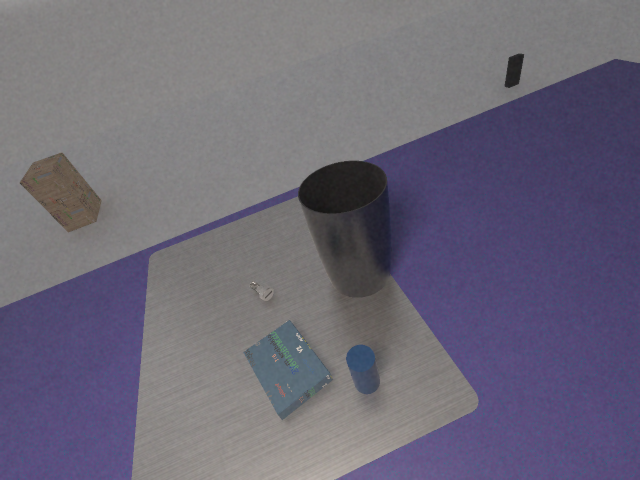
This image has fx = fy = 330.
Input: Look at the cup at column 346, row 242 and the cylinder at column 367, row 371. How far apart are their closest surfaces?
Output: 8 centimetres
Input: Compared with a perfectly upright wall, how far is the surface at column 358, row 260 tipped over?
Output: 3 deg
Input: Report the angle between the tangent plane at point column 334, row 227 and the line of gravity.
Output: 0 deg
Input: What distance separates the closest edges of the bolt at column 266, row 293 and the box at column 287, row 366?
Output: 5 centimetres
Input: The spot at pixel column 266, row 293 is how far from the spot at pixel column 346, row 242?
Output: 15 centimetres
